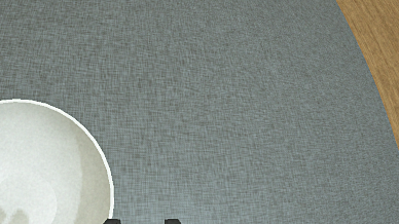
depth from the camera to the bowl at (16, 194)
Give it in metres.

That's 0.279 m.

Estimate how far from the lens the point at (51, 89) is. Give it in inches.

Maybe 13.9 in.

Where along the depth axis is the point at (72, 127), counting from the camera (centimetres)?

The camera is 28.0 cm from the point at (72, 127).

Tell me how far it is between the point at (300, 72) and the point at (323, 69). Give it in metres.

Roughly 0.077 m in a straight line.

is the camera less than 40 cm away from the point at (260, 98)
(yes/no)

no

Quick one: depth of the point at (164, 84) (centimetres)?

The camera is 42.5 cm from the point at (164, 84).

